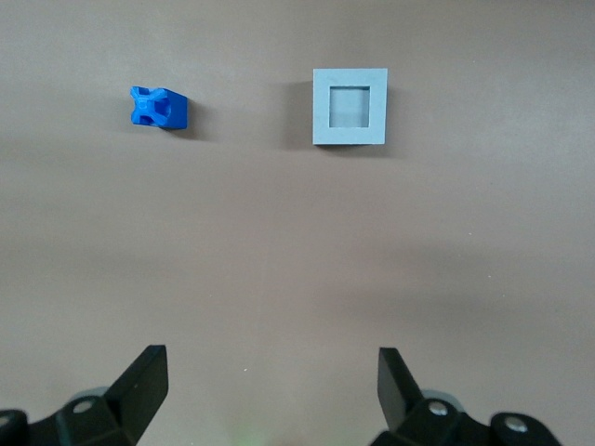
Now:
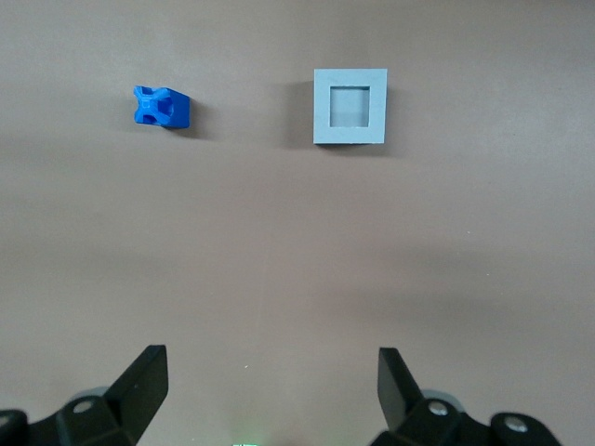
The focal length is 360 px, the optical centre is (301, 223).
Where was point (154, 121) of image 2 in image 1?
[151, 122]
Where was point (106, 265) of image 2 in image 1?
[103, 267]
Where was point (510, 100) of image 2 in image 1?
[512, 100]
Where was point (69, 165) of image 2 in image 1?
[65, 167]
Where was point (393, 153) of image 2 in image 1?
[394, 154]
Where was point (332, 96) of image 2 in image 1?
[331, 96]
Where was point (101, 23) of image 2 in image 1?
[98, 23]
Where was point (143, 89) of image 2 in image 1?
[140, 90]
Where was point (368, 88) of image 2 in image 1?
[368, 88]
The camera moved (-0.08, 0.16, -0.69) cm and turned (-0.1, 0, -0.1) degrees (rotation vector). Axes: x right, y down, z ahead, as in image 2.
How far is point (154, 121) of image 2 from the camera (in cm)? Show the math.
Same point in image 1: (151, 122)
Lens distortion: small
With the camera's turn undone = (151, 122) rotated by (0.1, 0, 0.1) degrees = (151, 121)
Parallax in x = 151 − 154 = -3 px, too small to triangulate
Depth by eye ≈ 46.8 cm
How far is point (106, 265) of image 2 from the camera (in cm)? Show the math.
Same point in image 1: (103, 267)
Lens distortion: small
With the camera's turn undone = (103, 267) rotated by (0.1, 0, 0.1) degrees = (103, 266)
Parallax in x = 103 − 106 = -3 px, too small to triangulate
Depth by eye ≈ 57.7 cm
